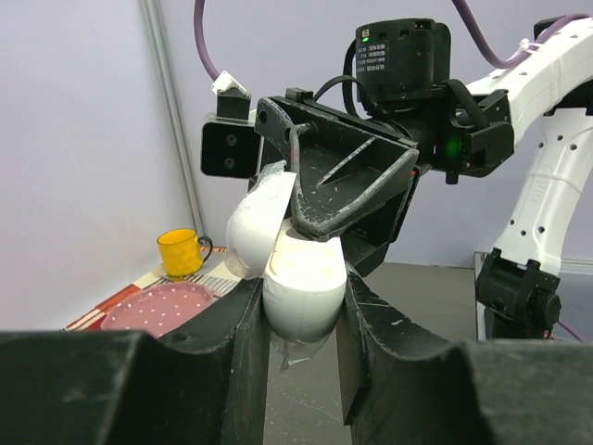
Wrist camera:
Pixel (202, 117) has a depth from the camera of 36.1 inches.
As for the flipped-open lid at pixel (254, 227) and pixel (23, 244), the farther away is pixel (23, 244).
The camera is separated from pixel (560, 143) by 16.6 inches.
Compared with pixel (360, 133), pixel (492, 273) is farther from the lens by 10.7 inches.
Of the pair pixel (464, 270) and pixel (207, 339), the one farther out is pixel (464, 270).
